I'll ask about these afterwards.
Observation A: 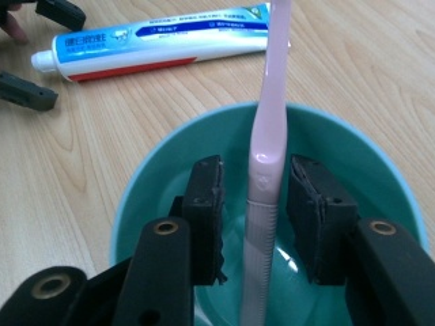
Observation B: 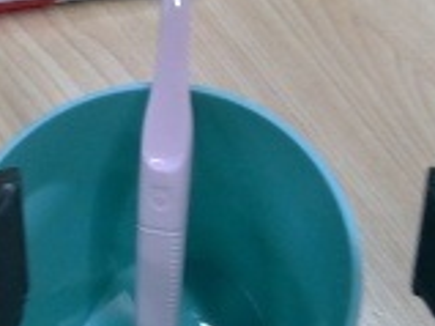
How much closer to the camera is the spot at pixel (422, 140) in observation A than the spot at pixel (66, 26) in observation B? 3.6 inches
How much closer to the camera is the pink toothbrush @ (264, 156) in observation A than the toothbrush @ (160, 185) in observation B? 2.3 inches
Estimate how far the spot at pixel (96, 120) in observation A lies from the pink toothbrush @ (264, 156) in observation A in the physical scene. 7.7 inches
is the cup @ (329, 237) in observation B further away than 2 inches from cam yes
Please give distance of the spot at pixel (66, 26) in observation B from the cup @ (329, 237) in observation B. 7.9 inches
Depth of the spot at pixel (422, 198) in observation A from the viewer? 6.9 inches
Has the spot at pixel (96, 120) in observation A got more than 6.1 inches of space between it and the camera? yes
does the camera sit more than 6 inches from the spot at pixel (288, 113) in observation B yes
